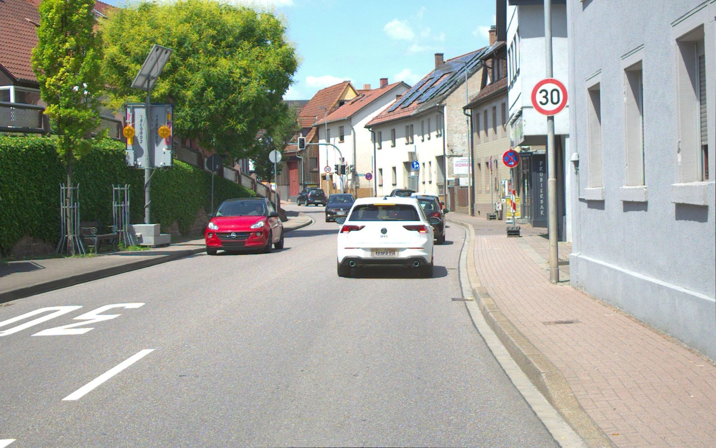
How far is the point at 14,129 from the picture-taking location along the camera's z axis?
98.6 feet

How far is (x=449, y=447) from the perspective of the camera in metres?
8.06

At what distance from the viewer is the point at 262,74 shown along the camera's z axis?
45.5m

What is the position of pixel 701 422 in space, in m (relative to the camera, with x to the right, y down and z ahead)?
(2.30, 1.34, 8.51)

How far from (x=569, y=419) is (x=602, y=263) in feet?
26.1

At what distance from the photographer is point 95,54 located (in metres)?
30.6

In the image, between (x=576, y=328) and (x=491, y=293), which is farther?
(x=491, y=293)

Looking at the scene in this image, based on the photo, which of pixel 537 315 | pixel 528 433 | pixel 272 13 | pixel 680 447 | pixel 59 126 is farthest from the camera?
pixel 272 13

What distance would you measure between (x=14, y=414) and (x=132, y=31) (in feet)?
125

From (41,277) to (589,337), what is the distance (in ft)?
42.8

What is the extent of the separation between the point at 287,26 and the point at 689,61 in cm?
3773

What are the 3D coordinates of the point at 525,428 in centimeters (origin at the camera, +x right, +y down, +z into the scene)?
(115, 140, 863)

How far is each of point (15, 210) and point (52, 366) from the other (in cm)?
1715

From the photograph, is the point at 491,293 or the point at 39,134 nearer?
the point at 491,293

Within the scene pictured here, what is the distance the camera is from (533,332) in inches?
516

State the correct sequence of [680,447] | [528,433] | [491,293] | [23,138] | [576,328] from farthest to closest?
[23,138], [491,293], [576,328], [528,433], [680,447]

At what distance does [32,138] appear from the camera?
98.1ft

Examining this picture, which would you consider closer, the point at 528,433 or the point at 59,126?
the point at 528,433

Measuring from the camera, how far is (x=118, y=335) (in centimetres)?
1440

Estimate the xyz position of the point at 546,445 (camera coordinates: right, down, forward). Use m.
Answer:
(1.20, 1.41, 8.03)

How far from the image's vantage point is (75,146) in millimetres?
30456

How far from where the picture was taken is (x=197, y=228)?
44.2 metres

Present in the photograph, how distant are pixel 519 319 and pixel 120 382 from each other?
5373 mm
